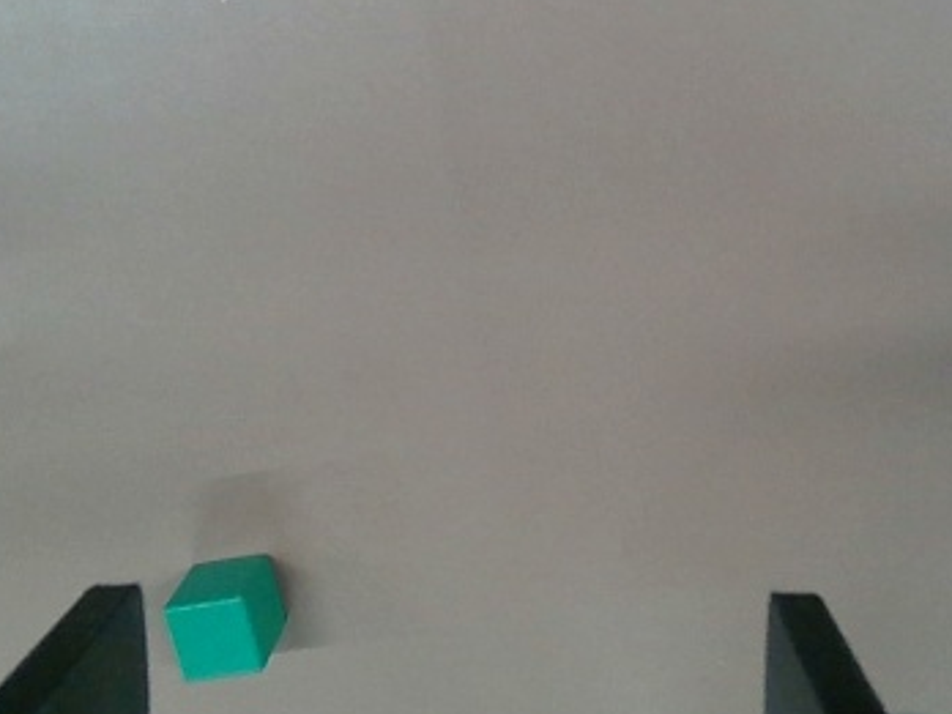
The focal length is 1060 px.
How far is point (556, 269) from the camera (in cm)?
59.5
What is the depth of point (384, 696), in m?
0.657
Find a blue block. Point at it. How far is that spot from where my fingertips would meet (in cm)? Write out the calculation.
Where the fingertips would meet: at (467, 619), depth ~ 16.4 cm
Blue block: at (222, 611), depth ~ 59.6 cm
Forward = object depth - fingertip depth = 59.6 - 16.4 = 43.2 cm
Right of the fingertips ~ -16.7 cm
Down from the fingertips ~ 15.4 cm
Total distance = sqrt(forward**2 + right**2 + down**2) = sqrt(43.2**2 + (-16.7)**2 + 15.4**2) = 48.8 cm
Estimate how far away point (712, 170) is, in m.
0.580
